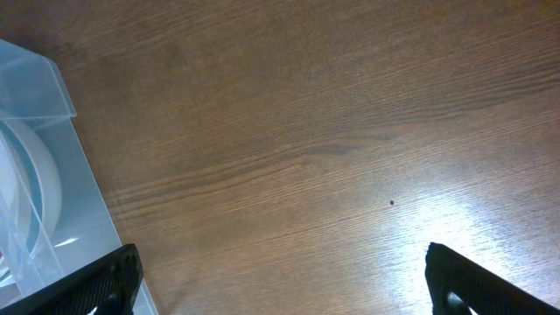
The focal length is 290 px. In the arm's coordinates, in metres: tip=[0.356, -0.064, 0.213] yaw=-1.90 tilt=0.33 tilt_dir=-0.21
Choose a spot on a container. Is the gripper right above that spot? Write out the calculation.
Container: at (45, 246)
Where the gripper would land: (286, 168)
Offset right in the image ~ -0.200 m
Offset up in the image ~ -0.056 m
Image right, in the arm's axes = (cos(yaw), sin(yaw)) = (cos(-1.90), sin(-1.90)) = (-0.323, -0.946)
Image up, in the arm's axes = (-sin(yaw), cos(yaw)) = (0.946, -0.323)
Move = offset right * image right + offset up * image up = -0.200 * (-0.323, -0.946) + (-0.056) * (0.946, -0.323) = (0.012, 0.207) m
Goal = tip + move = (0.356, -0.064) + (0.012, 0.207) = (0.368, 0.143) m
Length of the move = sqrt(0.012**2 + 0.207**2) = 0.207 m
Lined up (within 0.02 m)? 0.207 >= 0.02, so no
